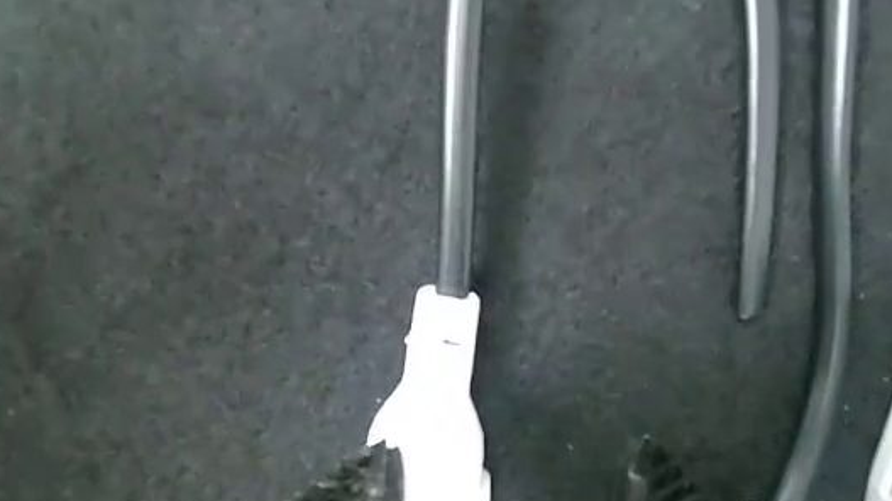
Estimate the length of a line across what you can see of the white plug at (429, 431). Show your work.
Actual size ≈ 2.0 cm
Opposite edges: (369, 435), (480, 428)
Size in the image = √((480 − 369)² + (435 − 428)²) = 111 px
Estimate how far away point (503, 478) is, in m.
0.137
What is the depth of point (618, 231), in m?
0.121
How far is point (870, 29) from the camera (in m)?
0.111
